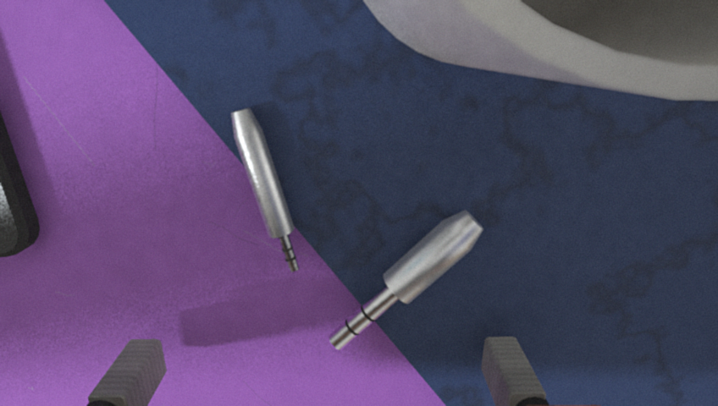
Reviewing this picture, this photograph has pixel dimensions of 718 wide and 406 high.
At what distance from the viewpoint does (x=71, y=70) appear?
4.99 inches

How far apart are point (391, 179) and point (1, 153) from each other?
0.117 m

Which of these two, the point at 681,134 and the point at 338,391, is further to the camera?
the point at 338,391

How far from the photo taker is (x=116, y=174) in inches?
5.41

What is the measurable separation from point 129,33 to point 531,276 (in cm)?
14.5

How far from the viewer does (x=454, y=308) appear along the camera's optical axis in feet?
0.490

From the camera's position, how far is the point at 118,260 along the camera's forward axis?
0.148m

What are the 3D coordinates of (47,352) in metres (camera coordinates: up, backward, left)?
(-0.055, -0.161, 0.115)

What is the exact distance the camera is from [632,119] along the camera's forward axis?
127 millimetres

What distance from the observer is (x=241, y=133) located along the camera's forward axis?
12.2cm

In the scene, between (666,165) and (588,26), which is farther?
(666,165)

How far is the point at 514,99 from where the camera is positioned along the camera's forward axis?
4.95 inches

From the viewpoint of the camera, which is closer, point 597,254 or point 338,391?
point 597,254

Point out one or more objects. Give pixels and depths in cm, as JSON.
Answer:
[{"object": "plug", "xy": [413, 272], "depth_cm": 13.2}]

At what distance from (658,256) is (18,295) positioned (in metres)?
0.219

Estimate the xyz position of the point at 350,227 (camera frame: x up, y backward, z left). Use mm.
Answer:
(-8, -140, 3)

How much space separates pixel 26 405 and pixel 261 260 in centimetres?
11.6

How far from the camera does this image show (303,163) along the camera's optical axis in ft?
0.436
